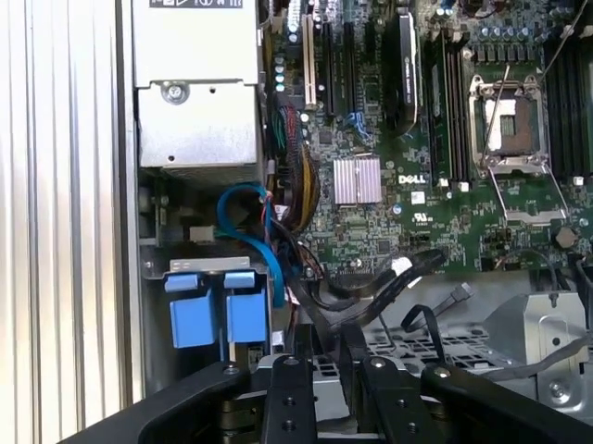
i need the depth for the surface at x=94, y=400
I'd say 13.7 in.

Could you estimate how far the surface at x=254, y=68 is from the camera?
I'd say 7.8 in.

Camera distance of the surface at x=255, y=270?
I'd say 8.1 in.

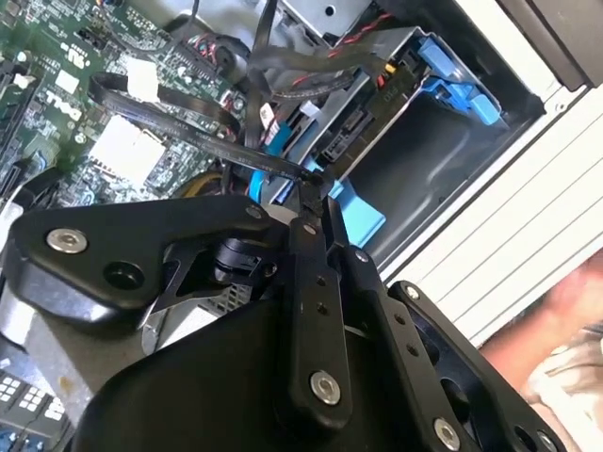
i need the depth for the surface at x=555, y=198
I'd say 14.7 in.

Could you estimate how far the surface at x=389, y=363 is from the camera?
I'd say 3.1 in.

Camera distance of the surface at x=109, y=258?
I'd say 2.8 in.

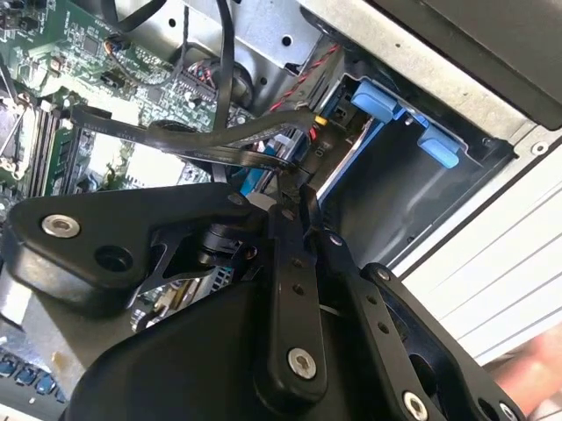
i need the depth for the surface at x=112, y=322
I'd say 2.7 in.

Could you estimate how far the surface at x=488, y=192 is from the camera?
I'd say 5.2 in.

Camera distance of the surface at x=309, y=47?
I'd say 7.0 in.

